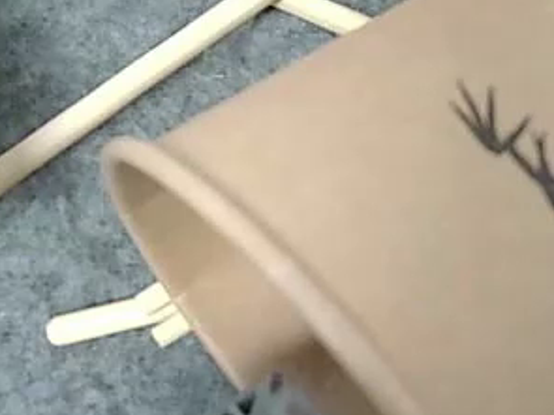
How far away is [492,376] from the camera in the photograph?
8.4 cm

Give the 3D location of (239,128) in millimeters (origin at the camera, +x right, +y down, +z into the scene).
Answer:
(-4, -8, 91)

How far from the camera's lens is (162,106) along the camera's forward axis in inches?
6.94

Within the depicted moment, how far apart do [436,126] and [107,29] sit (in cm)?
10.9

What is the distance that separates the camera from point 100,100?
17.3cm

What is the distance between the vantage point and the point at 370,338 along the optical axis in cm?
7.9

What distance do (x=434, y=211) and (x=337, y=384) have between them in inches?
2.24

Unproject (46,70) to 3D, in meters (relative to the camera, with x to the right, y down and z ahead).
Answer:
(-0.047, -0.028, 0.180)

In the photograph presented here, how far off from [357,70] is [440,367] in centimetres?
3.5

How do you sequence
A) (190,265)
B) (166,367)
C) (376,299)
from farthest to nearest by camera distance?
(166,367)
(190,265)
(376,299)

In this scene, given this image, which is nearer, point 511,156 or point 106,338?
point 511,156

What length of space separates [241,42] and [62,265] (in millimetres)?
59

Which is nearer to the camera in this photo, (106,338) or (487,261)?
(487,261)

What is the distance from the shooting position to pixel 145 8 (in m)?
0.184

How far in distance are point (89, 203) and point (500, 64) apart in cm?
9.7

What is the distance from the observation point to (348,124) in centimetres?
9.0

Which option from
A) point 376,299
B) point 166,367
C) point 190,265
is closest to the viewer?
point 376,299

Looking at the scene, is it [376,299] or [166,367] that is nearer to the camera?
[376,299]

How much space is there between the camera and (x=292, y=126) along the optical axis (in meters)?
0.090

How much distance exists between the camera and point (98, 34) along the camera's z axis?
0.597 feet

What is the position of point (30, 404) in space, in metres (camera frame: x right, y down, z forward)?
(-0.045, 0.036, 0.157)

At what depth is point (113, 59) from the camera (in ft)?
0.590
